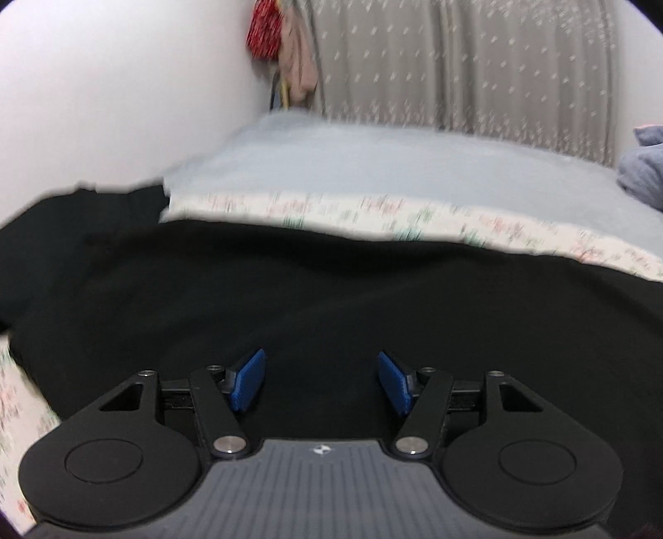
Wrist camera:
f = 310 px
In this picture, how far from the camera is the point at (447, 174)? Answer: 18.8 in
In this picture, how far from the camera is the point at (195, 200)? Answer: 16.6 in
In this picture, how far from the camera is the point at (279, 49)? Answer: 62.2 in
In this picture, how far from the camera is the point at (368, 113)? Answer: 69.9 in
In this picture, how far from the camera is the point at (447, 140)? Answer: 29.7 in
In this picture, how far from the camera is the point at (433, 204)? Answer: 13.8 in
